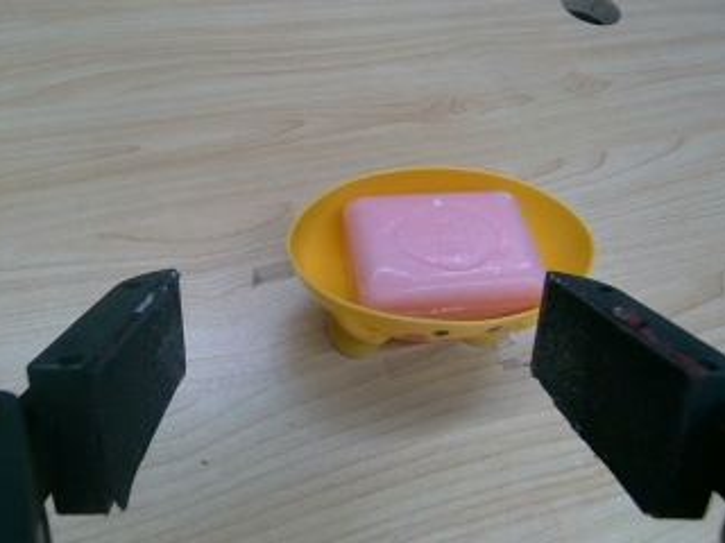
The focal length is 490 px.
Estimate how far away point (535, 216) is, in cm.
21.8
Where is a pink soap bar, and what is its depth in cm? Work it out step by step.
Position in the image: (447, 265)
Opposite edges: (350, 255), (538, 255)
Size in pixels = 538 - 350 = 188 px
Physical size ≈ 7.5 cm
Depth = focal length · physical size / size in pixels = 490 · 7.5 / 188 = 19.5 cm
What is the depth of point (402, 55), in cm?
34.8
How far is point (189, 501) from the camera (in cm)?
19.0
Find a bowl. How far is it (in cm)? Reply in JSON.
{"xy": [361, 326], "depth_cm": 18.9}
